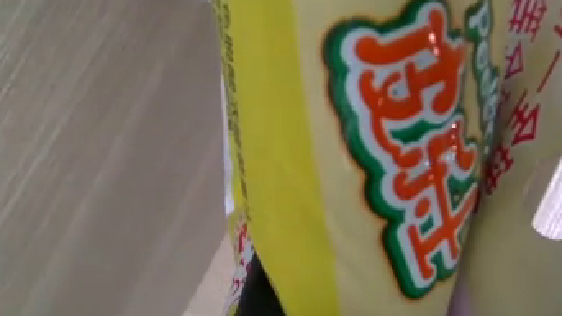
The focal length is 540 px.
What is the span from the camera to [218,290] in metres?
0.423

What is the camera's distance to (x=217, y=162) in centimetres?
41.2

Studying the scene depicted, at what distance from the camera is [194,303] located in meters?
0.422

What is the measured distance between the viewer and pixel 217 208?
1.453 ft
